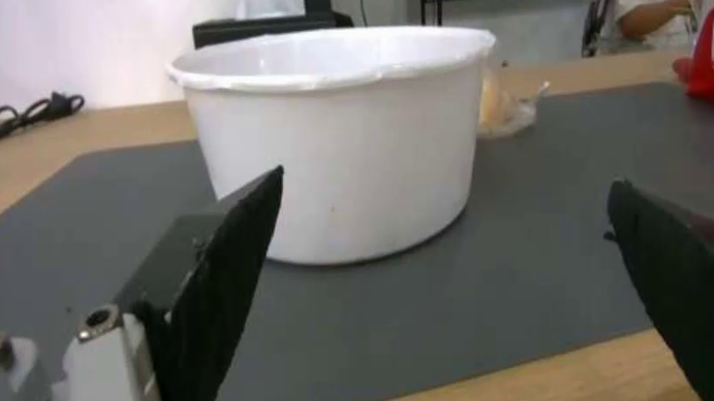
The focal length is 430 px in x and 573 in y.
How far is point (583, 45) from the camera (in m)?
2.415
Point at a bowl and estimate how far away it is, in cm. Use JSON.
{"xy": [342, 141], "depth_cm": 24.1}
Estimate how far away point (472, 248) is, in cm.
28.3
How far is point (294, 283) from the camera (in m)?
0.260
